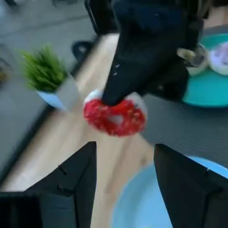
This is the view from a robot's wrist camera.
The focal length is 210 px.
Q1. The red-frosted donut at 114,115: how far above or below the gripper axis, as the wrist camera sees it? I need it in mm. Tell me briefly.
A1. Estimate: 4 millimetres up.

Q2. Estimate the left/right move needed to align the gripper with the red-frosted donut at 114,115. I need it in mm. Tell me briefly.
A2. That's 7 millimetres to the left.

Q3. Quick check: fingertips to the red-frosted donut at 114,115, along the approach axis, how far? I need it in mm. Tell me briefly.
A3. Around 45 millimetres to go.

